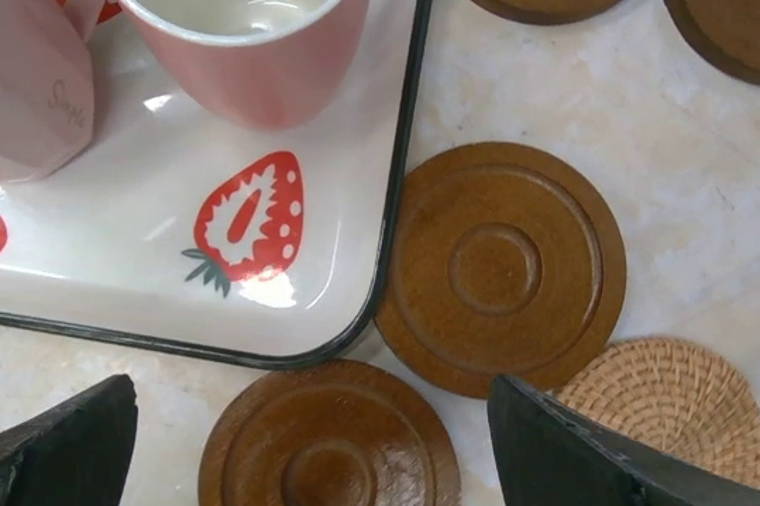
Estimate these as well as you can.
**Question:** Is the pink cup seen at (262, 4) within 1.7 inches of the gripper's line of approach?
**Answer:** Yes

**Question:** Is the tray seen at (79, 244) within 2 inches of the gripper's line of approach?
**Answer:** No

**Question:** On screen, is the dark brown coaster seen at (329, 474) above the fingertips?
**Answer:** No

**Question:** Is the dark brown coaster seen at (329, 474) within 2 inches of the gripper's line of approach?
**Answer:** No

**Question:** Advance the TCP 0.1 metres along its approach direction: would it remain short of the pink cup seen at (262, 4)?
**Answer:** Yes

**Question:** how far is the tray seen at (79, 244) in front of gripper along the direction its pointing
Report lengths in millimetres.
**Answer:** 115 millimetres

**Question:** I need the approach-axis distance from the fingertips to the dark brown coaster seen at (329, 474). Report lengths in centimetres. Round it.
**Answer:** 3 centimetres

